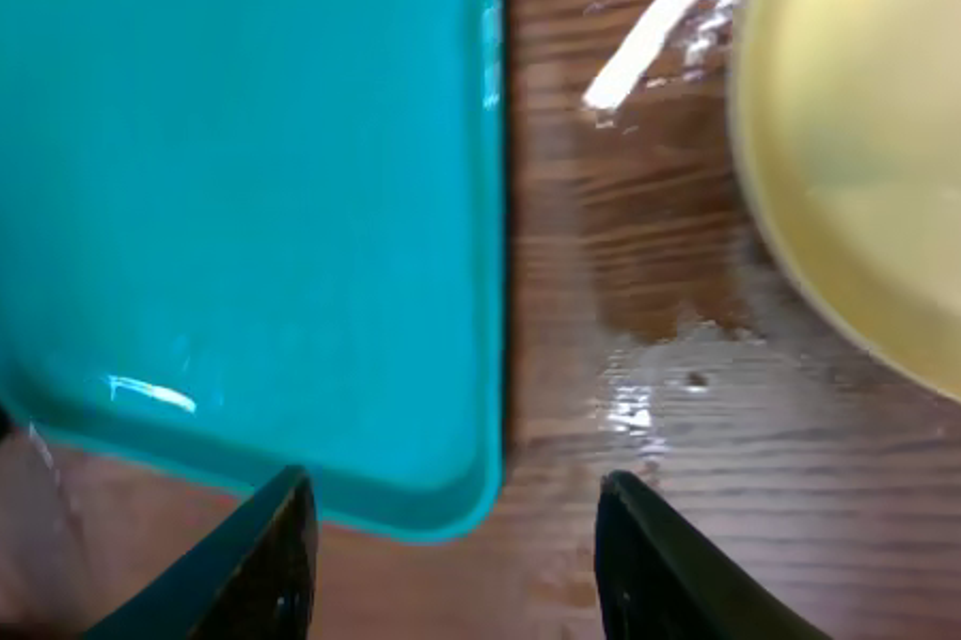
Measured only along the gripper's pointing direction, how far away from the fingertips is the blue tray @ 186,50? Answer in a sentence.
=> Only counting the approach direction, the blue tray @ 186,50 is forward of the fingertip plane by 19.6cm.
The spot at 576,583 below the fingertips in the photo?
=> Yes.
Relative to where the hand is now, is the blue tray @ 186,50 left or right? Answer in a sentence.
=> The blue tray @ 186,50 is positioned to the gripper's left.
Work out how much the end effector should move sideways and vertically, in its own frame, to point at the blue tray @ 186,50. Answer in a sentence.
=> The alignment correction needed for the blue tray @ 186,50 in the end effector's frame is 10.1cm to the left and 3.3cm up.
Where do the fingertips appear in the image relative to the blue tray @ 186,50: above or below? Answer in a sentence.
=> The fingertips appear below the blue tray @ 186,50 in the image.
